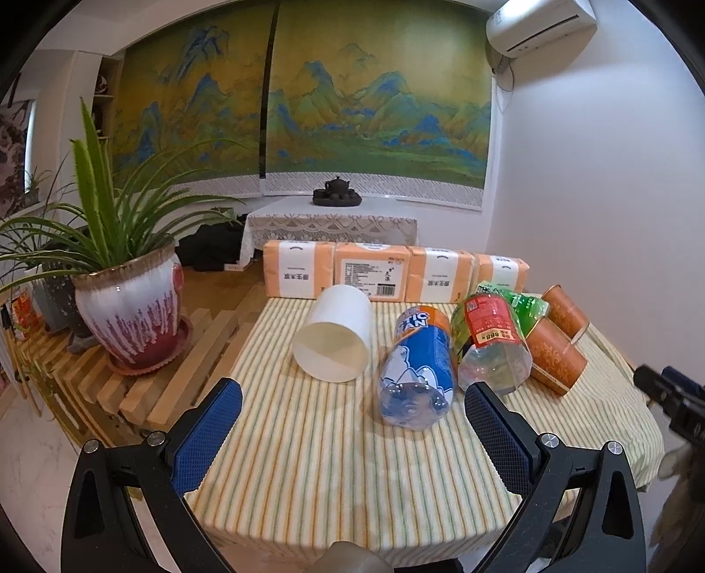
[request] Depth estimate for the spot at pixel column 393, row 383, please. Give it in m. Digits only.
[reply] 0.206
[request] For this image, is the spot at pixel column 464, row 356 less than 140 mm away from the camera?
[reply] No
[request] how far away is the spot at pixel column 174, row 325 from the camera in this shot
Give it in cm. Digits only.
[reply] 29.5
